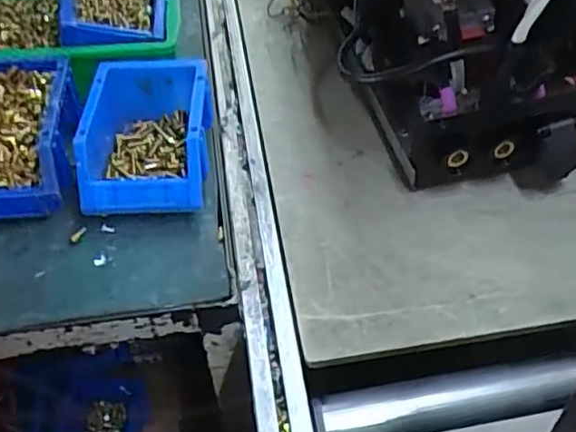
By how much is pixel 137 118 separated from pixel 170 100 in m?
0.04

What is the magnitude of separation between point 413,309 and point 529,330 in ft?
0.32

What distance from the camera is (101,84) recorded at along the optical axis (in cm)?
60.9

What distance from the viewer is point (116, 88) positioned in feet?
2.08

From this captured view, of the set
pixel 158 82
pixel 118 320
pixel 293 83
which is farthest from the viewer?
pixel 293 83

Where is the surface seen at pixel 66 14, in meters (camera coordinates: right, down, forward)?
(-0.217, -0.198, 0.622)

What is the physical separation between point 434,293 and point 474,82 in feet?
0.82

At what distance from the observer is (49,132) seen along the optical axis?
0.56 meters

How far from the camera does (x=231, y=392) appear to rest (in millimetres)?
896

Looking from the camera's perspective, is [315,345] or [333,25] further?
[333,25]

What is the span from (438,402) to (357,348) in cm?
7.7

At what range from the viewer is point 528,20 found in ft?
1.79

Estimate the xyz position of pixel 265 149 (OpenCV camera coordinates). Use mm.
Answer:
(-24, -71, 665)

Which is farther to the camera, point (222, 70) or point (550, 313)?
point (222, 70)

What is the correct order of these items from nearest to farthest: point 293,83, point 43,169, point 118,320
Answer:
point 118,320
point 43,169
point 293,83

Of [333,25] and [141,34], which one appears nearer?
[141,34]

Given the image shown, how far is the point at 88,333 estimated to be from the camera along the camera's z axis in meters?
0.52

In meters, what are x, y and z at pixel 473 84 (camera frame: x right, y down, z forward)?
(0.198, -0.140, 0.662)

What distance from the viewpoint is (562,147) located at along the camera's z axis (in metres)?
0.58

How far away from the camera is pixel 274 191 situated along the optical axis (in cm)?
63.1

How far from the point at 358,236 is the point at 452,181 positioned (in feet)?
0.36

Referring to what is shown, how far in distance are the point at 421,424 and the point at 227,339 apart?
177 mm

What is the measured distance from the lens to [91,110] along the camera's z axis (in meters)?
0.59
